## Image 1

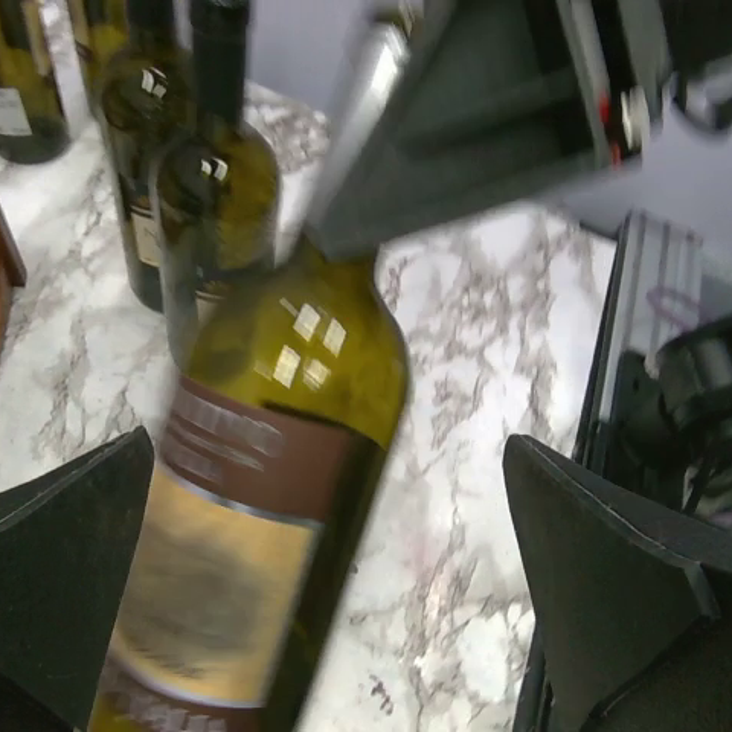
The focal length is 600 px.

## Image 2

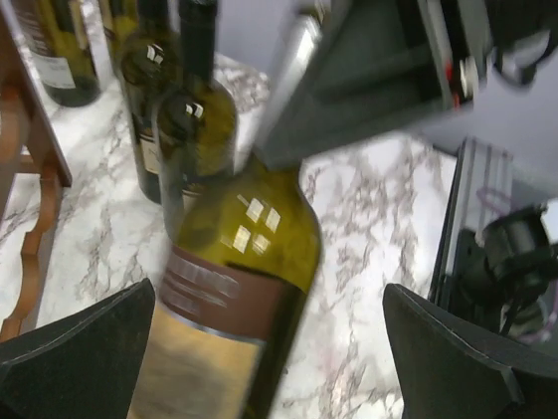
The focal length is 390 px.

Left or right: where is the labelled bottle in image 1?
left
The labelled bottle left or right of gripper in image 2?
left
